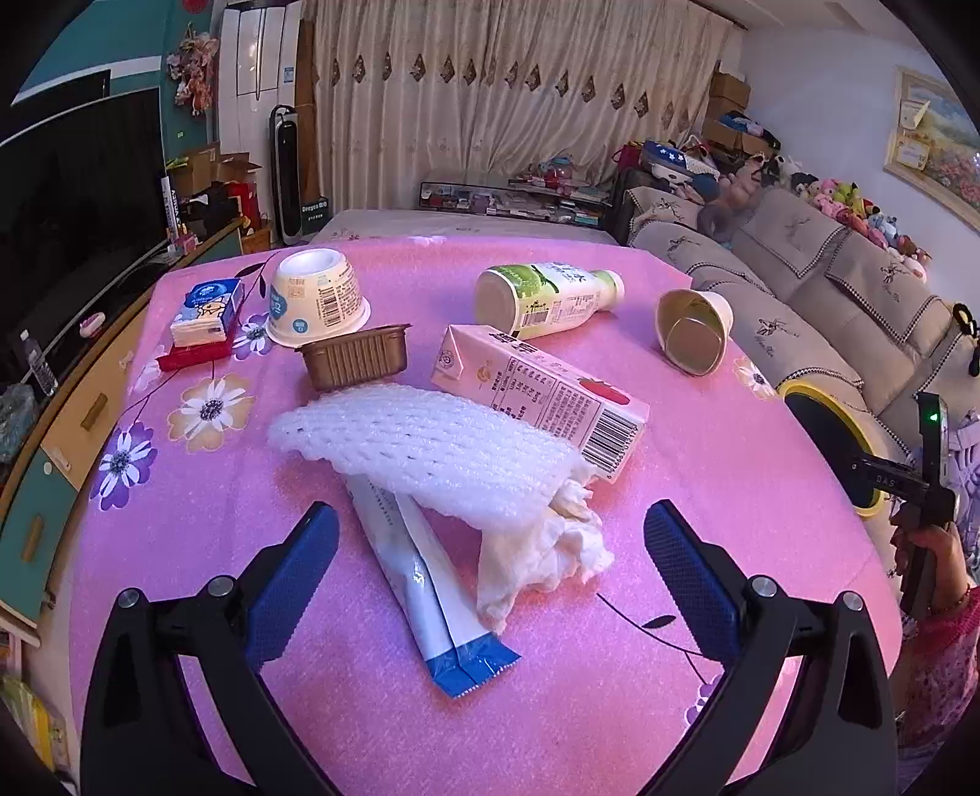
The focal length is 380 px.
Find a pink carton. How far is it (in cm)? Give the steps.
Location: (539, 392)
Opposite edges: (442, 341), (635, 447)
Span in the image = sqrt((635 - 442)**2 + (447 - 341)**2) = 220 px
Real span ~ 11.8 cm
Distance from the camera = focal length * real span / span in the image = 380 * 11.8 / 220 = 20.4 cm
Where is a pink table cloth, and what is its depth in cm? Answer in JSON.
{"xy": [705, 441], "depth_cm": 24.2}
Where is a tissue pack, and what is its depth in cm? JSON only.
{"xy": [206, 313], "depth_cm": 23.3}
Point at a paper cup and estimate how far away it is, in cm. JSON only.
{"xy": [696, 331], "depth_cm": 27.8}
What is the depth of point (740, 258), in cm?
162.3
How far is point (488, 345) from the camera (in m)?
0.20
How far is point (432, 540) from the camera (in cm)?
14.8
